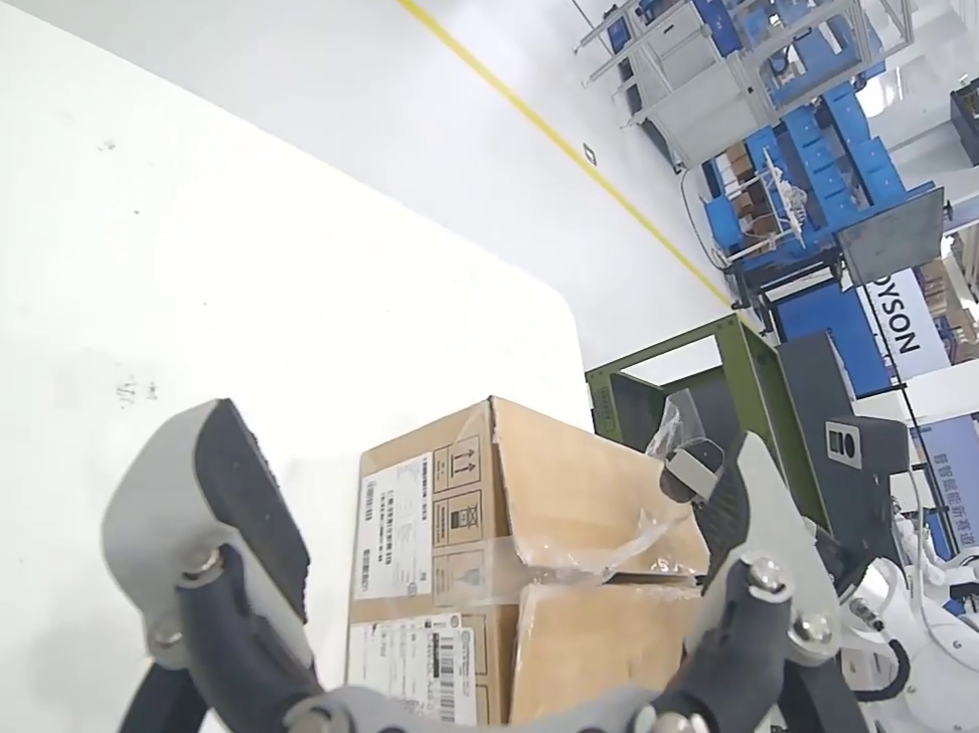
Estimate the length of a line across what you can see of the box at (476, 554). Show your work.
Physical span ≈ 28.2 cm
Edges: (348, 651), (622, 446)
Apparent span = √((622 − 348)² + (651 − 446)²) = 342 px
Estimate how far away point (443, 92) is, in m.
1.927
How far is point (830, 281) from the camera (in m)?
4.582
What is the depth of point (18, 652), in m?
0.238
